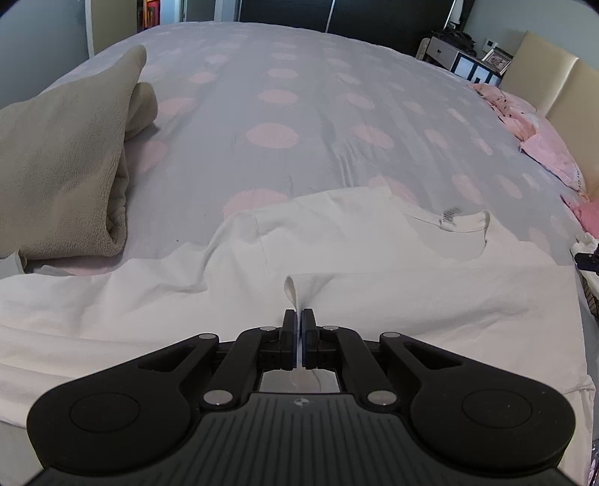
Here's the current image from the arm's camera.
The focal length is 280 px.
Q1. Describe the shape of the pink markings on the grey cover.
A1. Round dots

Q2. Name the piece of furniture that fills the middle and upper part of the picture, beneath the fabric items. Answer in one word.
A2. Bed

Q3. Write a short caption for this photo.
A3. Robot gripper handling a white shirt on a bed

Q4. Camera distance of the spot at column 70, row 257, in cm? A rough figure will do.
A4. roughly 19 centimeters

